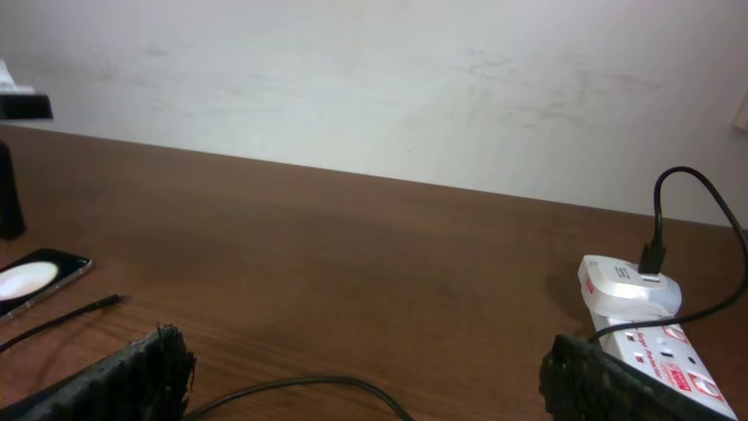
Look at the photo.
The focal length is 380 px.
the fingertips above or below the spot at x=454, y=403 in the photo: Above.
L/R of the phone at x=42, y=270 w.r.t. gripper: Left.
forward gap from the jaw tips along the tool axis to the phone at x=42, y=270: 0.248 meters.
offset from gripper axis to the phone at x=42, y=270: 0.336 meters left / 0.145 meters down.
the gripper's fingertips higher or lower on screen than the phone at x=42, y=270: Lower.
